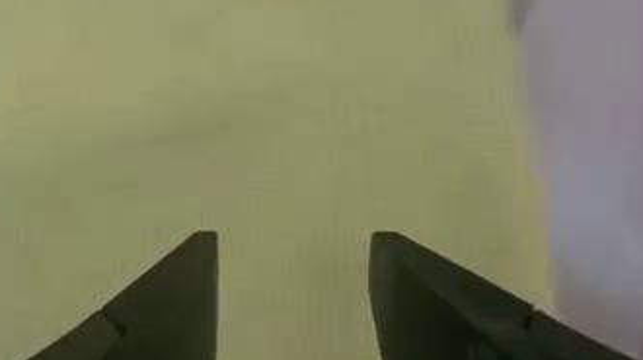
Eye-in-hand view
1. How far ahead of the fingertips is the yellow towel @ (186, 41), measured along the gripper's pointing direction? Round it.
Still 6 centimetres.
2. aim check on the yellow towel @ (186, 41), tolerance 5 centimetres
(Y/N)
Y
